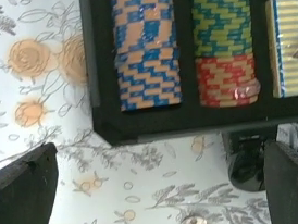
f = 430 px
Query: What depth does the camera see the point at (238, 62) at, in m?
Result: 0.263
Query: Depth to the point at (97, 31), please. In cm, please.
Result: 26.2
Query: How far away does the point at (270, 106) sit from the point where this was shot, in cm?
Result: 28.5
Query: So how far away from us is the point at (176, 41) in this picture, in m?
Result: 0.267
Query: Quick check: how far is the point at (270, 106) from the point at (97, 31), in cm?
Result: 12.5
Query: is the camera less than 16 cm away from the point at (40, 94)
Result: no
